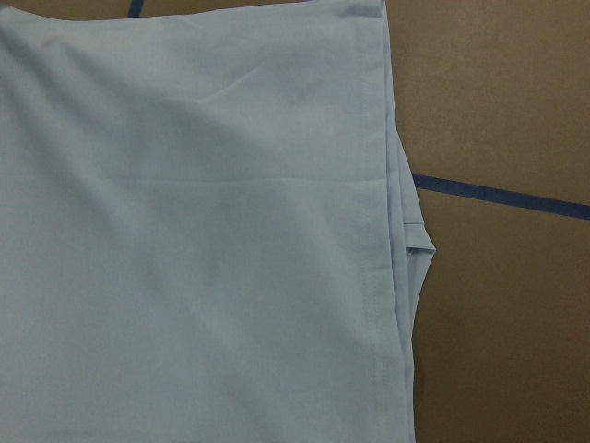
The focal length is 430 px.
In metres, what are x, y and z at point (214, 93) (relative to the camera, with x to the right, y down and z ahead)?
(-0.061, -0.095, 0.319)

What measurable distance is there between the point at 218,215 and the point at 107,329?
0.348ft

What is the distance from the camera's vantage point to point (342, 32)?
1.068 ft

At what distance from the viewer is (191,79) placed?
1.057 feet

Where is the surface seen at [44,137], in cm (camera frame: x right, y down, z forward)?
(-18.7, -6.1, 31.7)

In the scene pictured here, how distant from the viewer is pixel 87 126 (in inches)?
12.48

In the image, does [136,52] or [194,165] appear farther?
[136,52]

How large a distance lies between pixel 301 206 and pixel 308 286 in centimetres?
5.5

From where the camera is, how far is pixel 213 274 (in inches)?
11.36

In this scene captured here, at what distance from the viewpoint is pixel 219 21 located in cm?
33.4

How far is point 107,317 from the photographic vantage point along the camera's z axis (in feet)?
0.944

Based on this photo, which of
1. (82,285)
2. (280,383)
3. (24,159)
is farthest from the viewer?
(24,159)

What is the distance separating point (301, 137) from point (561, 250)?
19.2 centimetres

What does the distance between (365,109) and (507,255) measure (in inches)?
5.51

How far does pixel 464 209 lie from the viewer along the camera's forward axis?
293mm

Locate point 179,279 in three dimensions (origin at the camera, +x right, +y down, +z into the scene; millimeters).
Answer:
(-79, 40, 289)

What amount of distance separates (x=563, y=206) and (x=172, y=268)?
269 millimetres

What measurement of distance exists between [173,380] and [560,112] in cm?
32.5

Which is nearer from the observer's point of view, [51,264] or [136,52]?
[51,264]

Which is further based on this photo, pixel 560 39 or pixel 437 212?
pixel 560 39

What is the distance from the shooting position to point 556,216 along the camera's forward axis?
0.947ft

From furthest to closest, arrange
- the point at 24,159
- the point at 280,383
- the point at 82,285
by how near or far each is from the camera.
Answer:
the point at 24,159
the point at 82,285
the point at 280,383

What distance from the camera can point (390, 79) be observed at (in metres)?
0.313
